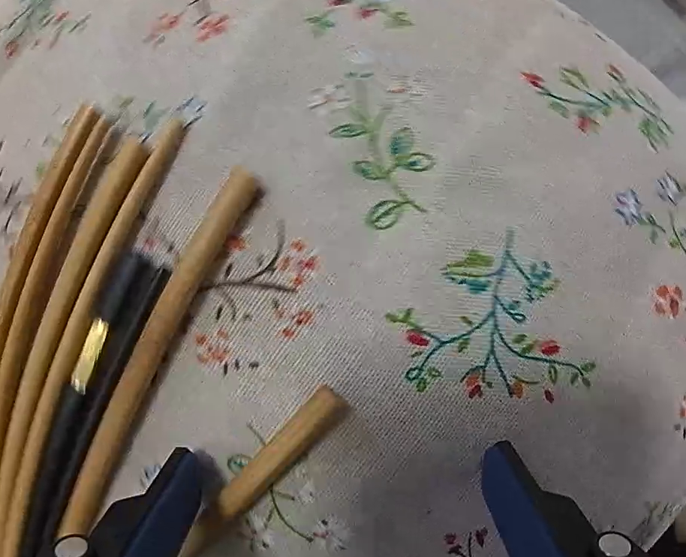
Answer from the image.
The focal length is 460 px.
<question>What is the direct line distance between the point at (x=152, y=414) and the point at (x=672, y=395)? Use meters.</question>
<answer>~0.150 m</answer>
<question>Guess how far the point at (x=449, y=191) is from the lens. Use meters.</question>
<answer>~0.117 m</answer>
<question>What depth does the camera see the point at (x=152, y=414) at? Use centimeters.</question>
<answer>~11.5 cm</answer>
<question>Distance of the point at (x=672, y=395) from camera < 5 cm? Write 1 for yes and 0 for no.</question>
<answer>0</answer>
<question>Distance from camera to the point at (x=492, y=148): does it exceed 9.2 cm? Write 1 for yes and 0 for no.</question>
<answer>1</answer>
